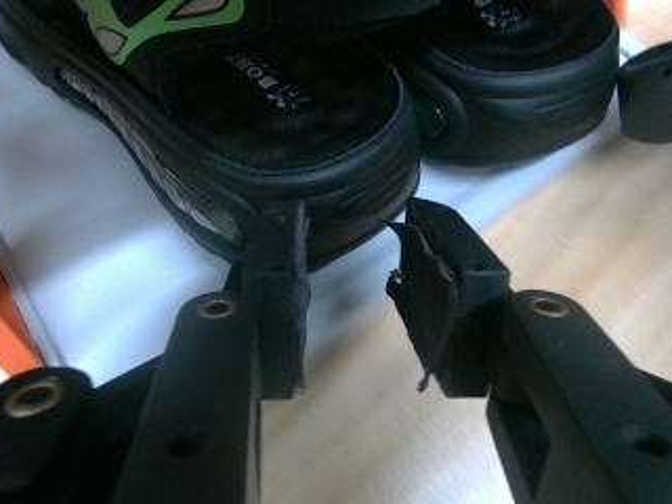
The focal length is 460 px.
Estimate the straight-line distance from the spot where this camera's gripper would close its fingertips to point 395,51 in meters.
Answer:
0.060

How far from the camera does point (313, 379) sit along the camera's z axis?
123 mm

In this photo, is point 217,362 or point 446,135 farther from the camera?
point 446,135

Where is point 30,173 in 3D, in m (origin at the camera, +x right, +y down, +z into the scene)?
(-0.096, -0.025, 0.140)

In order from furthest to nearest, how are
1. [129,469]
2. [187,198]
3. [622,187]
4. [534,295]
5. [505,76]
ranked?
[622,187] > [505,76] > [187,198] > [534,295] > [129,469]

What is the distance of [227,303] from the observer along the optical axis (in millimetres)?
75

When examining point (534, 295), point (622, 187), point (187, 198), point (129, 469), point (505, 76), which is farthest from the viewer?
point (622, 187)

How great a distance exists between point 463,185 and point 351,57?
62 millimetres

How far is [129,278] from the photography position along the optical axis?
127 mm

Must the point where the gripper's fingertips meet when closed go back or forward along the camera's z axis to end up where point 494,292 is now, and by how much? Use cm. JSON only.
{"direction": "back", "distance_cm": 3.0}

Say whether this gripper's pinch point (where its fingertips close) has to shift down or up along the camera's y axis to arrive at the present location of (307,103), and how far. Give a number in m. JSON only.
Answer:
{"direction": "up", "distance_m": 0.029}

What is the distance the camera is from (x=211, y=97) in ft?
0.339

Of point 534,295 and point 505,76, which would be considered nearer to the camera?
point 534,295

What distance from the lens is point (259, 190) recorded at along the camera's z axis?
3.62 inches

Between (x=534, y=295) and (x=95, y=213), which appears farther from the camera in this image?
(x=95, y=213)

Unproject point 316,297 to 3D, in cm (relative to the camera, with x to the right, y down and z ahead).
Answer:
(-0.6, 1.3, 13.4)

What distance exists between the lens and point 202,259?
132mm

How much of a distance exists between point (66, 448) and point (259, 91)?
0.262 ft

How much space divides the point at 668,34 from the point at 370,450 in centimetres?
22.7

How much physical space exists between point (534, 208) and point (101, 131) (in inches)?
5.86

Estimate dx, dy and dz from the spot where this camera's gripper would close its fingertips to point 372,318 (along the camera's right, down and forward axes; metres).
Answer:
(0.009, 0.024, 0.025)

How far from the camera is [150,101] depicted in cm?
10.2

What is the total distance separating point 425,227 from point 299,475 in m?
0.069

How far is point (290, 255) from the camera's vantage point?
79mm

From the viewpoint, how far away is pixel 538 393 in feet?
0.202

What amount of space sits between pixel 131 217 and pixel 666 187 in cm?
18.4

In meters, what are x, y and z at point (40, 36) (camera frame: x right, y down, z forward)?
(-0.080, -0.058, 0.120)
